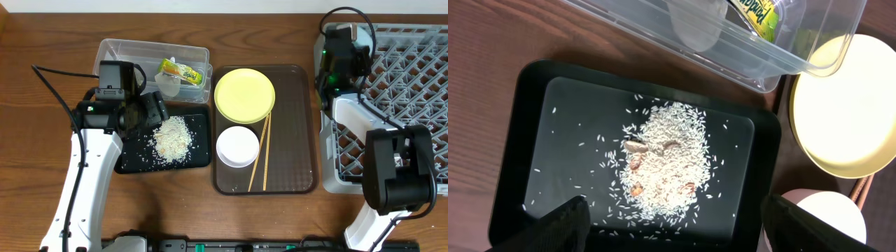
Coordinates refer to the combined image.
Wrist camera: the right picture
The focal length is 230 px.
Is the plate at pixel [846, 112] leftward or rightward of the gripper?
right
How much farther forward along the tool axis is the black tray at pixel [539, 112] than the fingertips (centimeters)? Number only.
15.2
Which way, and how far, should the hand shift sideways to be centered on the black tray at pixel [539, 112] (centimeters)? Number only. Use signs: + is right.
-14.3
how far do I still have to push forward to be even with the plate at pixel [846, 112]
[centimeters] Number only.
21.8
